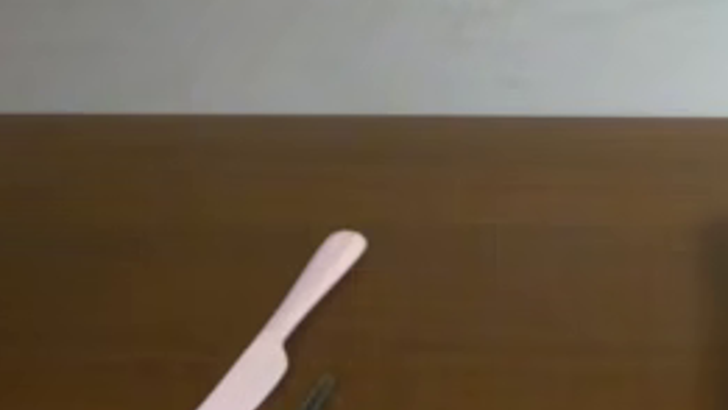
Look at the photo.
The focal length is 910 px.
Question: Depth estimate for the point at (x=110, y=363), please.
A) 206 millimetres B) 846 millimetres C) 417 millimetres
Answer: C

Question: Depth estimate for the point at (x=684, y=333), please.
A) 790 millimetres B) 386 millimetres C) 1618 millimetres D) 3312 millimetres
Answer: B

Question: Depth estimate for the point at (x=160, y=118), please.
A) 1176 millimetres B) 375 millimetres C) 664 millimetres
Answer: C

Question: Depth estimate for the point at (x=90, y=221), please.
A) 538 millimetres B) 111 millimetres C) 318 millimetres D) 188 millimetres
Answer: A

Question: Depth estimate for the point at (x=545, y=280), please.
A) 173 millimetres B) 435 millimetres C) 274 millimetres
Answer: B

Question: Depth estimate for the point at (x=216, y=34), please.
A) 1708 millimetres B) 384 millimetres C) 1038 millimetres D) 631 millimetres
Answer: D

